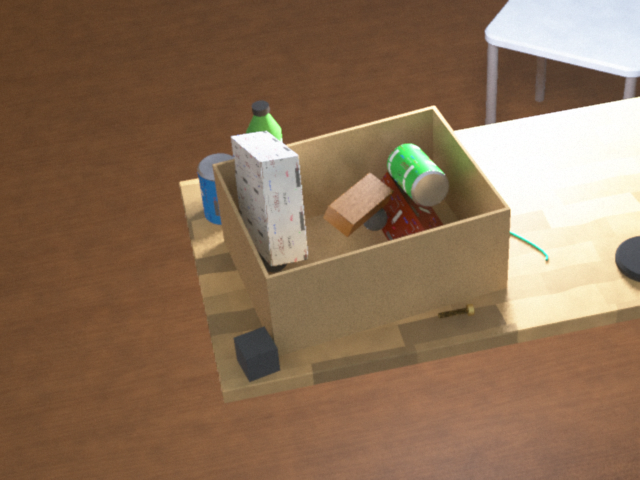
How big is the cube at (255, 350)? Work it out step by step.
Real size ≈ 7.1 cm
Edge pixels: (249, 332), (265, 375)
Size in pixels = √((265 − 249)² + (375 − 332)²) = 46 px
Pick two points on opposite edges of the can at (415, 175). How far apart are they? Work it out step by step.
Real size ≈ 6.4 cm
Edge pixels: (403, 188), (431, 161)
Size in pixels = √((431 − 403)² + (188 − 161)²) = 39 px
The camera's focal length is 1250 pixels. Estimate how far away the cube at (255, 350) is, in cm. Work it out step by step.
Distance from the camera = focal length × real size ÷ size in pixels = 1250 × 7.1 ÷ 46 = 192.9 cm
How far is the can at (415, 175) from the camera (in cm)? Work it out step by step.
Distance from the camera = focal length × real size ÷ size in pixels = 1250 × 6.4 ÷ 39 = 205.1 cm
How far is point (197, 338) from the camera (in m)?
3.173
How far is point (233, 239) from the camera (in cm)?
207.3
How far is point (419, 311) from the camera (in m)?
2.018
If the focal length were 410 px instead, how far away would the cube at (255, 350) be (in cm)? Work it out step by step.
Distance from the camera = focal length × real size ÷ size in pixels = 410 × 7.1 ÷ 46 = 63.3 cm
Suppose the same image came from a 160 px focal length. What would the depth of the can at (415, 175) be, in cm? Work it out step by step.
Distance from the camera = focal length × real size ÷ size in pixels = 160 × 6.4 ÷ 39 = 26.3 cm
